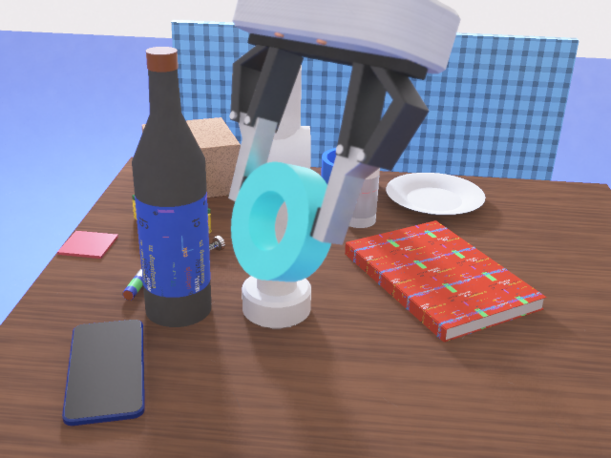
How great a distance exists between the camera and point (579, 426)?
27.34 inches

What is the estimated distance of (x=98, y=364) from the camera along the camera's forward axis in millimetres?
744

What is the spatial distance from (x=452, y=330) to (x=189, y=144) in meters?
0.35

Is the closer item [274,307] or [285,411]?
[285,411]

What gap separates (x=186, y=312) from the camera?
0.81m

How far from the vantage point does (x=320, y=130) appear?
1.58 metres

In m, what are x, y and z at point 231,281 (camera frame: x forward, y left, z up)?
(0.907, 0.092, -0.064)

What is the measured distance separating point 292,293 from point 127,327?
18.5cm

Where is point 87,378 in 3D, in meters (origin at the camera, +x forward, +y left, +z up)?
(0.726, 0.216, -0.148)

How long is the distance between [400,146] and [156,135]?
434 millimetres

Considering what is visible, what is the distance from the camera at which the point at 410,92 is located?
1.111ft

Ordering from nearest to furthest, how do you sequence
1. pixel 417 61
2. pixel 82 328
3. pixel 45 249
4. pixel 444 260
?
pixel 417 61 → pixel 82 328 → pixel 444 260 → pixel 45 249

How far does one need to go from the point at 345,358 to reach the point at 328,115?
86.9cm

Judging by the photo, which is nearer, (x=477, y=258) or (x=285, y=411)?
(x=285, y=411)

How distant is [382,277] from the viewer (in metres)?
0.90

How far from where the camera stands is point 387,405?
2.344ft

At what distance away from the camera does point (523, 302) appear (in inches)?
33.38
